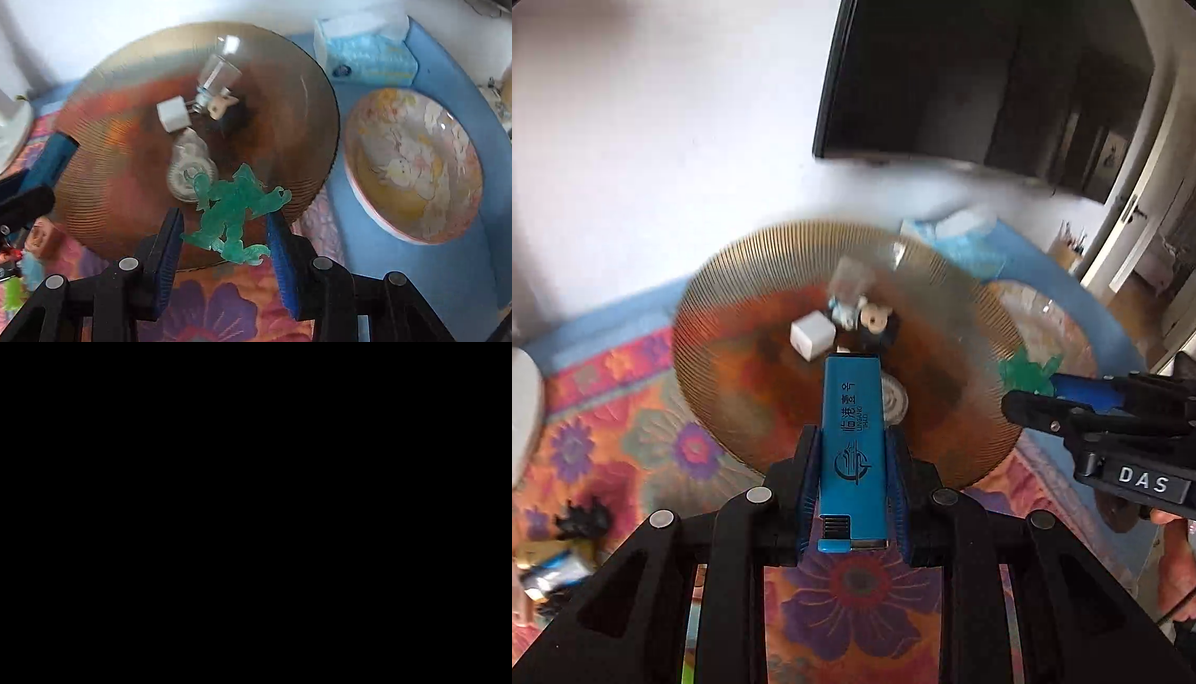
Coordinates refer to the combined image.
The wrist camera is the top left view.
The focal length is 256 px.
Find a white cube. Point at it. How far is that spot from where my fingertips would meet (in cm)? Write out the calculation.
Where the fingertips would meet: at (224, 220), depth: about 12.9 cm
White cube: at (172, 114), depth: about 27.0 cm
Forward = object depth - fingertip depth = 27.0 - 12.9 = 14.1 cm
Right of the fingertips: about -5.5 cm
Down from the fingertips: about -7.4 cm
Total distance = sqrt(forward^2 + right^2 + down^2) = sqrt(14.1^2 + (-5.5)^2 + (-7.4)^2) = 16.8 cm
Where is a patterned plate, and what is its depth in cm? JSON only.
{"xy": [413, 162], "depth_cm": 22.6}
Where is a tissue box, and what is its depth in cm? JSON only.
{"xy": [363, 51], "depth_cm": 26.5}
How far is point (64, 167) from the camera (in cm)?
13.8
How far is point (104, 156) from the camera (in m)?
0.257
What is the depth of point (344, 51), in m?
0.271
